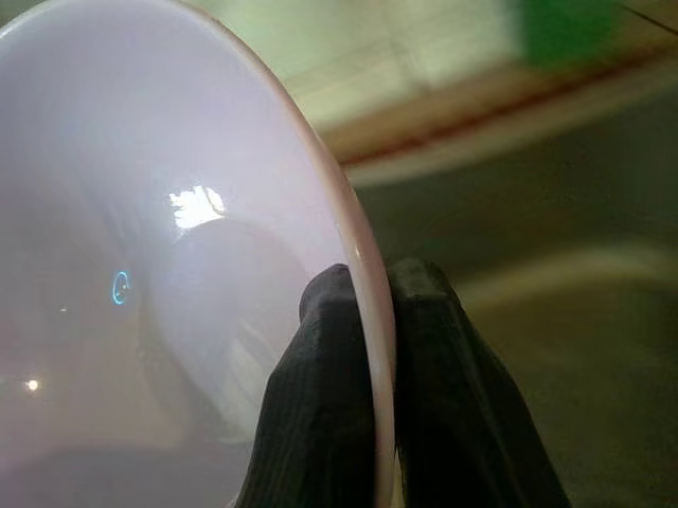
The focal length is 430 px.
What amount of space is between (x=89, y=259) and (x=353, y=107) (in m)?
0.260

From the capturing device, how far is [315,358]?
61 millimetres

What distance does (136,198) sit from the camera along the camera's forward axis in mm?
128

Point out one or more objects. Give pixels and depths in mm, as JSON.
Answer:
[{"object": "bowl", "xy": [159, 266], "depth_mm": 132}]

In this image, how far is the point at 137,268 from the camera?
134mm

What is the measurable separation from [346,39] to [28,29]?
0.255m

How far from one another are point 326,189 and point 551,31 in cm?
27.0

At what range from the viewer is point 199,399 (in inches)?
4.86

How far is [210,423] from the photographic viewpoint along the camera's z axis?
122 mm

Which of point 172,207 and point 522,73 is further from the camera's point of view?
point 522,73

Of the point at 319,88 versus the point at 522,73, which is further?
the point at 319,88

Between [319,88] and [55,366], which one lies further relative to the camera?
[319,88]

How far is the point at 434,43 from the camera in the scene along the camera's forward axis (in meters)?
0.314

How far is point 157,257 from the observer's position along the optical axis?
0.434ft

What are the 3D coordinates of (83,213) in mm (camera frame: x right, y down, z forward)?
(-78, -11, 129)

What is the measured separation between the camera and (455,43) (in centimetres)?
31.3

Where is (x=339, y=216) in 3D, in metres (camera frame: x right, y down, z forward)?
(0.000, -0.005, 0.064)

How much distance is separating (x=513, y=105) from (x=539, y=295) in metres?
0.150
